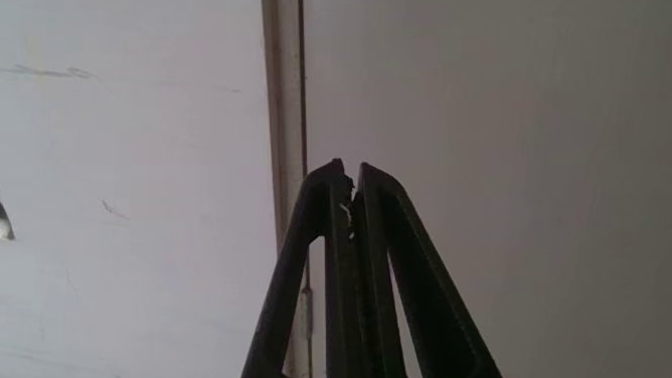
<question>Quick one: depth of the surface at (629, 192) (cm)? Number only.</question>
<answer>71.3</answer>
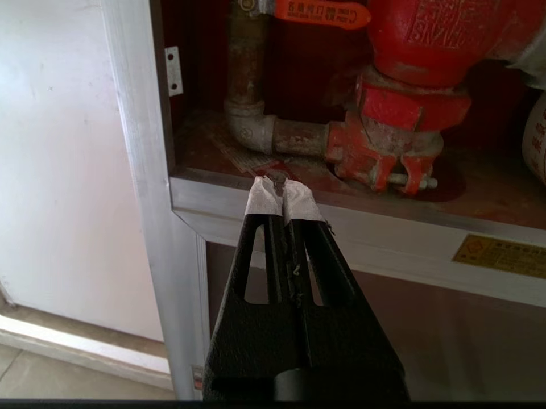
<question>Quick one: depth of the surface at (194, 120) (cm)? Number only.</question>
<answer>42.1</answer>
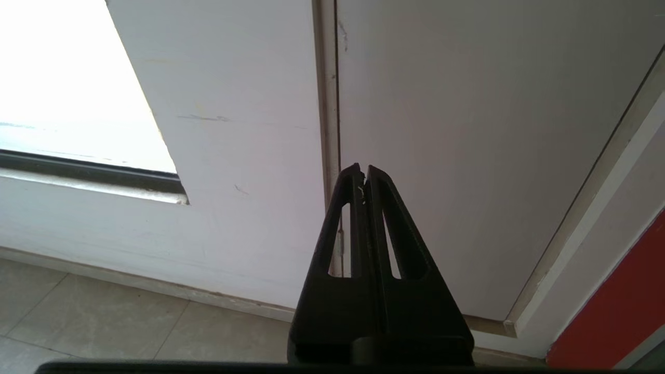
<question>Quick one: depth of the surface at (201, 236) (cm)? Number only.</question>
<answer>102.3</answer>
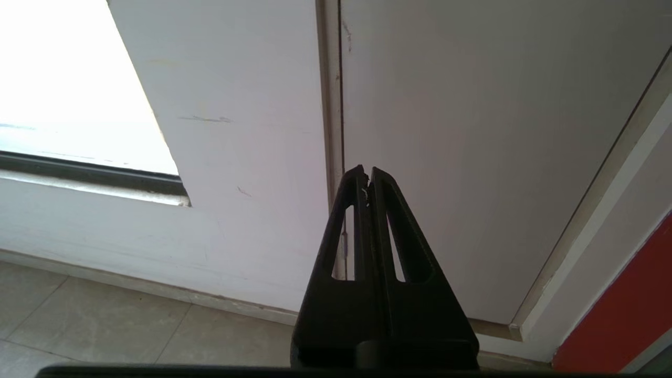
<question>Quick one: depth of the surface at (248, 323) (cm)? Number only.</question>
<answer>123.1</answer>
